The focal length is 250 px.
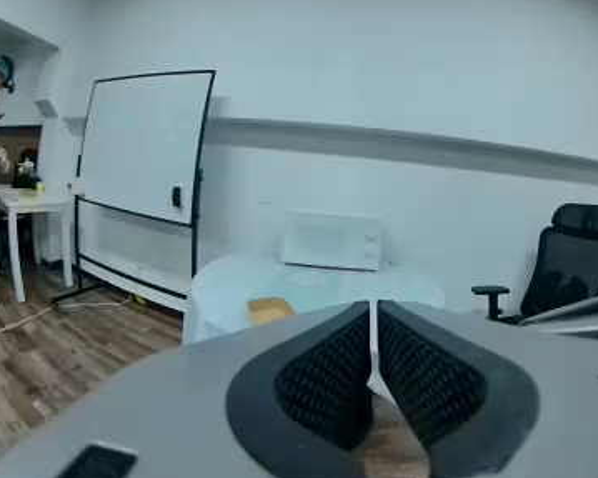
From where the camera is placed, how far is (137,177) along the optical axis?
1.508 metres

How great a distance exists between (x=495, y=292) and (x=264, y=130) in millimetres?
1683

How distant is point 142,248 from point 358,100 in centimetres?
191.9

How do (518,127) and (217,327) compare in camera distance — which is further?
(518,127)

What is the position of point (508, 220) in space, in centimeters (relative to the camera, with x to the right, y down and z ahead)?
(123.8, -5.2, 117.8)

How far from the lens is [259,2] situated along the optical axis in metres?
1.238

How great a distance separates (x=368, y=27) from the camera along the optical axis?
3.544 ft

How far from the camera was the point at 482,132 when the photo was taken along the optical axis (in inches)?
40.18

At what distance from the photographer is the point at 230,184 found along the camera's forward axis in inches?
65.37

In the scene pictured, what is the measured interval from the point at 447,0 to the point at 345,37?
0.709 meters

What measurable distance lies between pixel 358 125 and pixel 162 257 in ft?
5.536

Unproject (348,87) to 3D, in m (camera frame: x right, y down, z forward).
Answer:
(0.243, -0.822, 1.188)

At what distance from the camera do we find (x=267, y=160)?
1554 millimetres

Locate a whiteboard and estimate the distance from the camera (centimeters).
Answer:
(145, 145), 145.7 centimeters

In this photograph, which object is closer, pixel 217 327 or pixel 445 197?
pixel 217 327

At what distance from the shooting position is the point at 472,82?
38.45 inches

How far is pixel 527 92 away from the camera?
0.882m

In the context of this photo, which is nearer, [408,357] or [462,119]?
[408,357]
